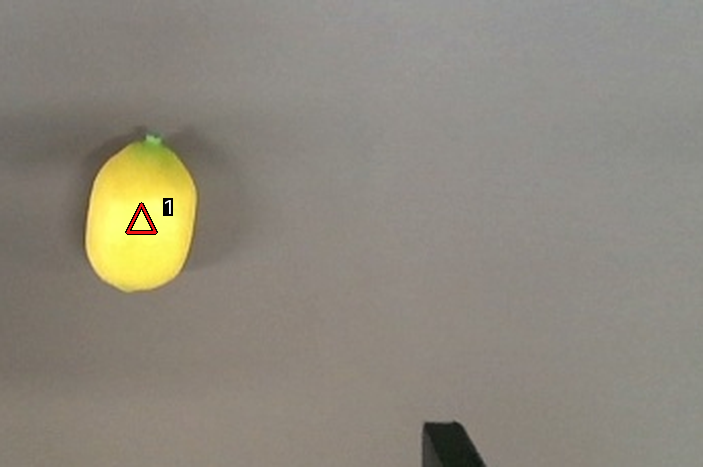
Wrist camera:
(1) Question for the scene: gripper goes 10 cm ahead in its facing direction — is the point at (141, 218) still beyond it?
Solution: Yes.
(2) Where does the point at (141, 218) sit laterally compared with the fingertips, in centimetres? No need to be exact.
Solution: Left by 4 cm.
